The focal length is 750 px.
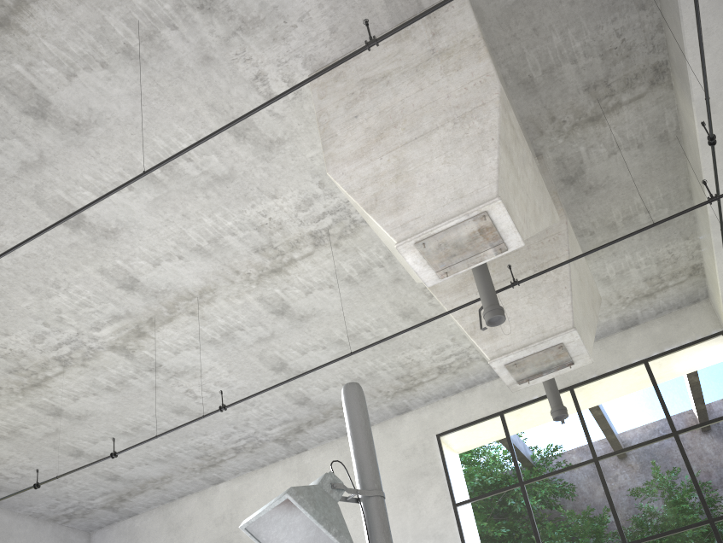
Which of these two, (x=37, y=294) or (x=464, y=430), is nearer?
(x=37, y=294)

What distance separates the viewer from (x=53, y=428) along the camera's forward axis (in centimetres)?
1425

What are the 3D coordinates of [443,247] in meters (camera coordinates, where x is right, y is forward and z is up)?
(0.77, 7.18, 0.22)

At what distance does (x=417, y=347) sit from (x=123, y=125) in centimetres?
705

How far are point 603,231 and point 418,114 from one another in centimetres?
557

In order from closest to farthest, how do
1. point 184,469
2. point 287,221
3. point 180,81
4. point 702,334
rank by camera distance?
point 180,81, point 287,221, point 702,334, point 184,469

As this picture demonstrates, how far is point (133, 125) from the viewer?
9.10 meters

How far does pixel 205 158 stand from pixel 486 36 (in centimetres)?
367

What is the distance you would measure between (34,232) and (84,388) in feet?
13.5

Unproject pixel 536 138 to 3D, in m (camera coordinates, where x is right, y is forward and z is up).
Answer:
(2.34, 10.36, 1.75)

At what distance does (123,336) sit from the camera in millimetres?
12311

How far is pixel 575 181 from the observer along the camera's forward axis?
11.2 m

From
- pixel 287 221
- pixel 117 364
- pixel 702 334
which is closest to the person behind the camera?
pixel 287 221

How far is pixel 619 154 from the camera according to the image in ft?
35.6

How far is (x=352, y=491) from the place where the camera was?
1.50 meters

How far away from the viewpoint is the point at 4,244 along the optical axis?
1025 cm

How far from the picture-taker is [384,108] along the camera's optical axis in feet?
26.6

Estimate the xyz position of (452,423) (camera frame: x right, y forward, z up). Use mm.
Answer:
(1932, 15556, -3204)

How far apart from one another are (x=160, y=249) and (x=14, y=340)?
318cm

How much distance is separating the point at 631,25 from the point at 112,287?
25.6 feet

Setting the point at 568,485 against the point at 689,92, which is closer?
the point at 689,92

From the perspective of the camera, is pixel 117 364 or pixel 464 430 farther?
pixel 464 430

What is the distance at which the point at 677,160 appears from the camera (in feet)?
36.7
